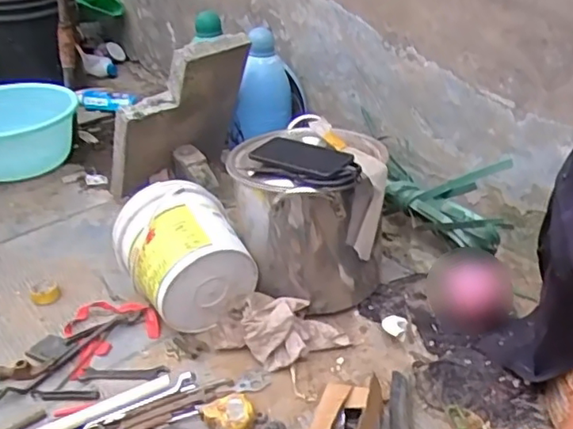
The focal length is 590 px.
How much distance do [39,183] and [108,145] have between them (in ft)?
0.892

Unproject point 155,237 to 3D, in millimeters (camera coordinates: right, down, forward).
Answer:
(-207, 36, 952)

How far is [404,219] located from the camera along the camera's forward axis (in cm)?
126.1

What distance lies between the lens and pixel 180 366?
934 millimetres

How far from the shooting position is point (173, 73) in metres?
1.155

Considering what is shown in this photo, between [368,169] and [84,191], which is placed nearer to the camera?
[368,169]

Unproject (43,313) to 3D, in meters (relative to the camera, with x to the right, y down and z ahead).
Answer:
(-0.419, 0.172, 1.044)

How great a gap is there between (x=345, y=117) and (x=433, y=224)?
1.309 ft

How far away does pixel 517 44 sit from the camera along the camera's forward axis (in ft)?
3.198

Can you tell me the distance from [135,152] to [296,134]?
0.369 m

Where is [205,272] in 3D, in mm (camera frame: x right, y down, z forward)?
(-126, 91, 936)

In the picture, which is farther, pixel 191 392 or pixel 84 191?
pixel 84 191

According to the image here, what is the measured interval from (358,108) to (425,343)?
0.587 m

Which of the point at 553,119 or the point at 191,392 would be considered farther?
the point at 553,119

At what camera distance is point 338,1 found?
3.982ft

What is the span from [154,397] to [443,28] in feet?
2.642

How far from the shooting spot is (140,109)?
1.163 metres

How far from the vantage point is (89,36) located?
6.625 feet

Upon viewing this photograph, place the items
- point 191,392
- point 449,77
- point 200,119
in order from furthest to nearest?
point 200,119
point 449,77
point 191,392

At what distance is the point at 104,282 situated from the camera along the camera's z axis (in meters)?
1.133

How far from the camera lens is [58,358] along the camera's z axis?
0.944 metres

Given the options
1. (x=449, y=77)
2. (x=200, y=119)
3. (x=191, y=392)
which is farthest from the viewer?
(x=200, y=119)

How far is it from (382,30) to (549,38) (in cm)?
35.1
